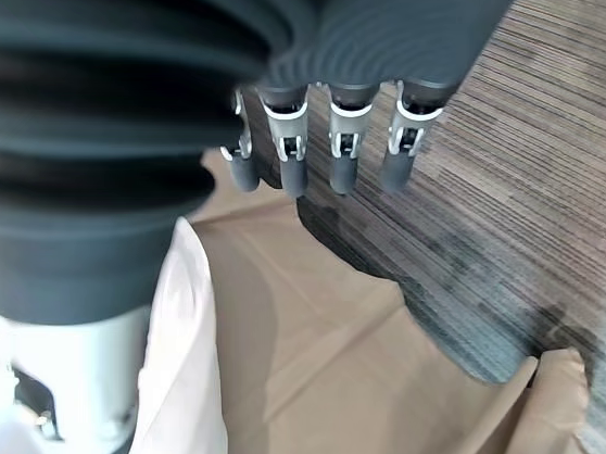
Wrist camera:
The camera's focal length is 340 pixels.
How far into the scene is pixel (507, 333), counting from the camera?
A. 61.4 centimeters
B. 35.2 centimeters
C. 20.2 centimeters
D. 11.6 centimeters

A. 61.4 centimeters

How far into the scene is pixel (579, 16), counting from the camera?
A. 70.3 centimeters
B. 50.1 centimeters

B. 50.1 centimeters

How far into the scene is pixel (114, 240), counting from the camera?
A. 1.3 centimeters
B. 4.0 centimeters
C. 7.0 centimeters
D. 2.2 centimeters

C. 7.0 centimeters

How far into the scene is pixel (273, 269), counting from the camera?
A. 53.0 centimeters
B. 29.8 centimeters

A. 53.0 centimeters

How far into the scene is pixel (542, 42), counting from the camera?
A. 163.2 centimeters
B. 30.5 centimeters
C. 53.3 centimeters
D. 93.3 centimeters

C. 53.3 centimeters

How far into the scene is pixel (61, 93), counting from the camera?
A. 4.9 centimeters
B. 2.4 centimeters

A. 4.9 centimeters

